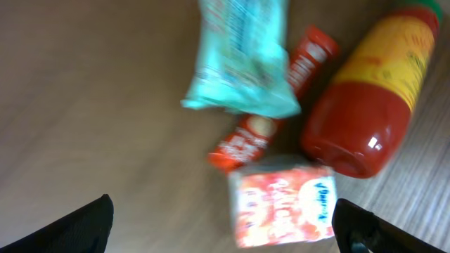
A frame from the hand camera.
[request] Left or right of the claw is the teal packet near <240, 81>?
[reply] Easy: right.
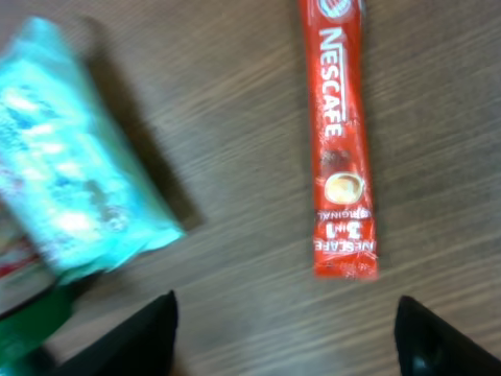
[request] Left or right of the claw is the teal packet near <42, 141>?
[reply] Easy: left.
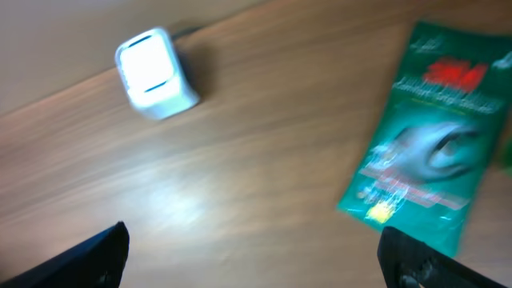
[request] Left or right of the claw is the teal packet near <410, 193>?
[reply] Easy: right.
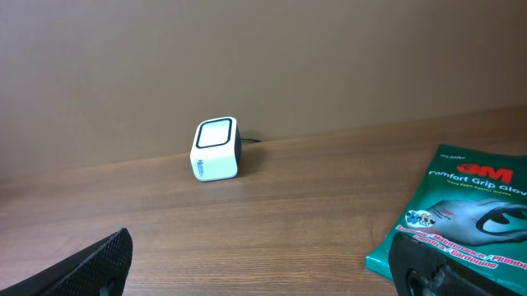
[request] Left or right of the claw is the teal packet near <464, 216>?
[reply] Easy: right.
